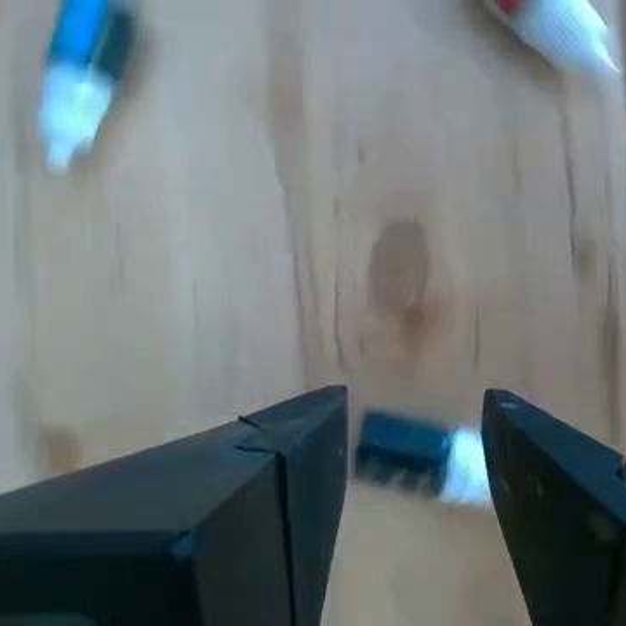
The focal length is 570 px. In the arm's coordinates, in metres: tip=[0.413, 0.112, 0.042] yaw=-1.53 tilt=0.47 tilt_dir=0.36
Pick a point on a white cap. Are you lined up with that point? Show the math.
White cap: at (466, 468)
Where the gripper would land: (435, 395)
Offset right in the picture ≈ 0.008 m
Offset up in the picture ≈ -0.019 m
Picture right, in the arm's axes = (cos(yaw), sin(yaw)) = (cos(-1.53), sin(-1.53)) = (0.041, -0.999)
Picture up, in the arm's axes = (-sin(yaw), cos(yaw)) = (0.999, 0.041)
Move = offset right * picture right + offset up * picture up = 0.008 * (0.041, -0.999) + (-0.019) * (0.999, 0.041) = (-0.019, -0.009) m
New position = tip + move = (0.413, 0.112) + (-0.019, -0.009) = (0.394, 0.103) m
Distance to move = sqrt((-0.019)^2 + (-0.009)^2) = 0.021 m
Lined up (within 0.02 m)? 0.021 >= 0.02, so no
